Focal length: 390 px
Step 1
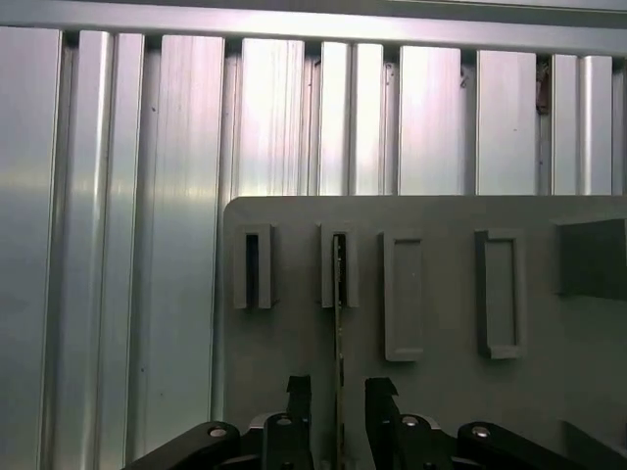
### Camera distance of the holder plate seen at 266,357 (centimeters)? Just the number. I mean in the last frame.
18.0

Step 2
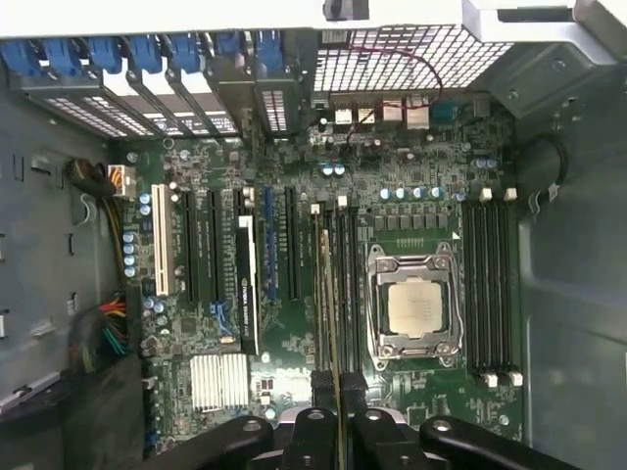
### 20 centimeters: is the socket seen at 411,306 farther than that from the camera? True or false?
true

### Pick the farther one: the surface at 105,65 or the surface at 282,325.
surface at 282,325

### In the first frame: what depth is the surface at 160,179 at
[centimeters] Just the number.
18.9

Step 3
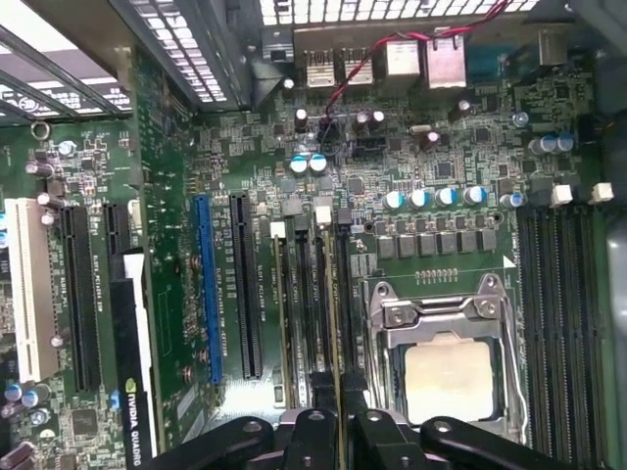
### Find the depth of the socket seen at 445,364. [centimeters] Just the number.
19.1

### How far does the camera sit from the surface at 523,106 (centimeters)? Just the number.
19.9

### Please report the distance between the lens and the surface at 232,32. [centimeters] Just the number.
14.3

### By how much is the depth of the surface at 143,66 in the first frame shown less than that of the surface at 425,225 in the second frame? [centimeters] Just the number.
12.3

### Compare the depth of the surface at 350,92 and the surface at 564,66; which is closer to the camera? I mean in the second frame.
surface at 564,66

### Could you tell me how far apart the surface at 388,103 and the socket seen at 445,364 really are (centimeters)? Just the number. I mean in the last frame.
13.3

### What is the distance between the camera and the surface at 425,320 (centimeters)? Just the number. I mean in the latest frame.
19.3

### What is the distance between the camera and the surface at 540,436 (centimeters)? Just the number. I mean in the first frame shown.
18.2

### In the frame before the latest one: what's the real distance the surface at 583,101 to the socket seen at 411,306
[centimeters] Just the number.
17.8

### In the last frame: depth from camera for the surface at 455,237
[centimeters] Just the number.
19.6

